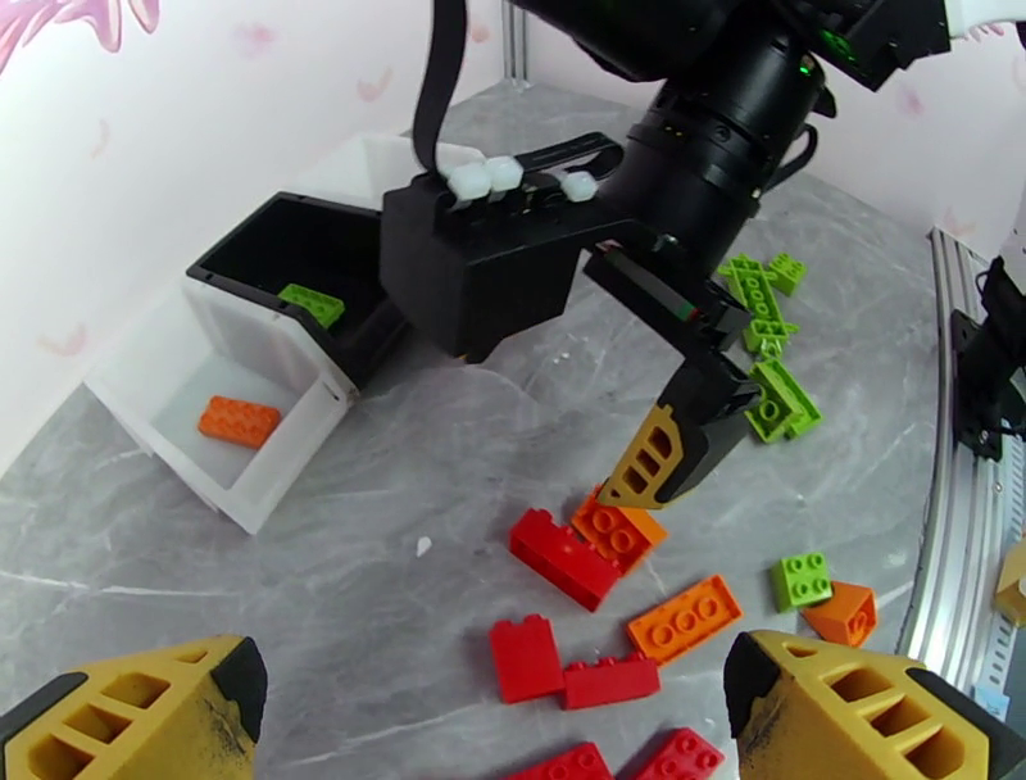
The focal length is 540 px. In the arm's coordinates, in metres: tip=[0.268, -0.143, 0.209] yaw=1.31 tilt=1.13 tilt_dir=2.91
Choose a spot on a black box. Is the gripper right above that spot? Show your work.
Black box: pixel (257, 244)
Going straight down, the gripper lands at: (521, 724)
Gap right in the picture ≈ -0.218 m
Gap up in the picture ≈ 0.348 m
Picture right, in the arm's axes = (cos(yaw), sin(yaw)) = (cos(1.31), sin(1.31)) = (0.258, 0.966)
Picture up, in the arm's axes = (-sin(yaw), cos(yaw)) = (-0.966, 0.258)
Move = gap right · picture right + gap up · picture up = -0.218 · (0.258, 0.966) + 0.348 · (-0.966, 0.258) = (-0.392, -0.121) m
Target = tip + move = (0.268, -0.143) + (-0.392, -0.121) = (-0.124, -0.264) m
Length of the move = √((-0.392)² + (-0.121)²) = 0.410 m
Lined up (within 0.02 m)? 0.410 ≥ 0.02, so no
